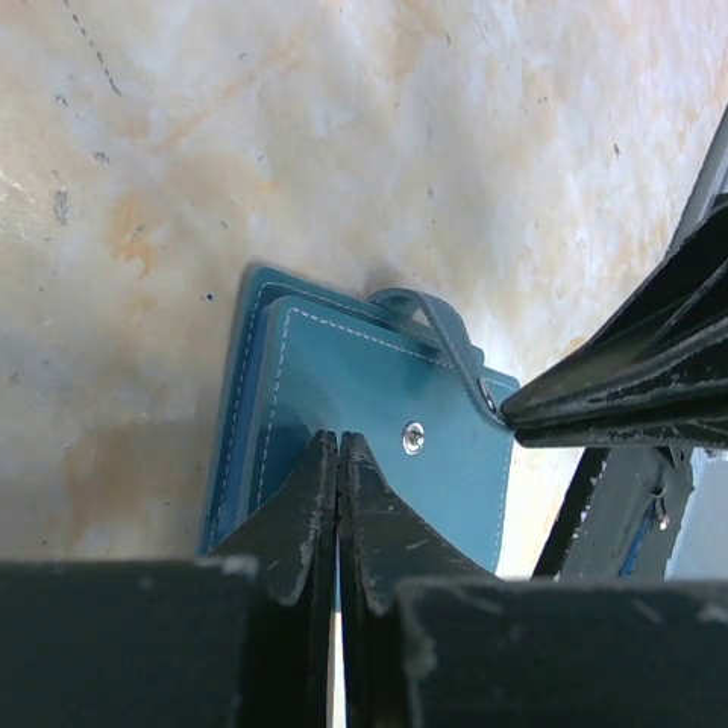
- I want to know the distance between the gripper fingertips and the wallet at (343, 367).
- 2.0cm from the fingertips.
